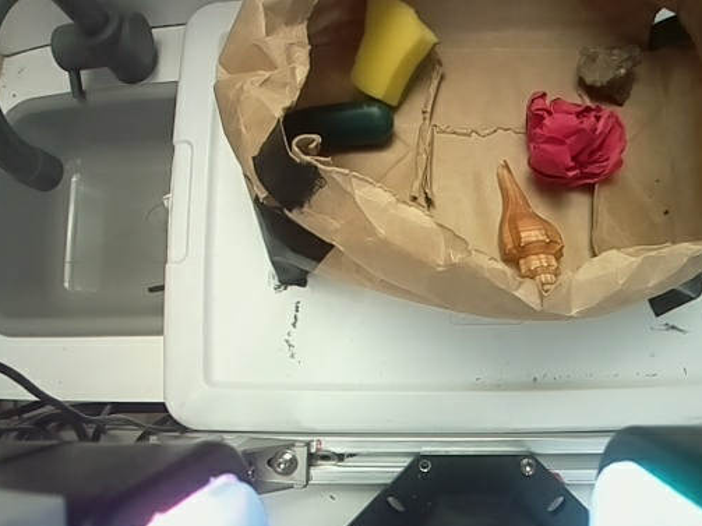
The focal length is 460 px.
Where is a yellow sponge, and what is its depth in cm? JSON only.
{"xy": [398, 39], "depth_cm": 25.6}
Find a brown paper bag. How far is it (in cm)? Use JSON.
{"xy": [398, 221], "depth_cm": 16.4}
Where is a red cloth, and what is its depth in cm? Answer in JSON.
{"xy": [575, 140], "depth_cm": 23.9}
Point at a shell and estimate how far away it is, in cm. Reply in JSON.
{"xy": [532, 244], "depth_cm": 25.6}
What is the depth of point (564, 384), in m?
0.28
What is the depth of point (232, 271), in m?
0.29
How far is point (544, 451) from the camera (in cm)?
27.2
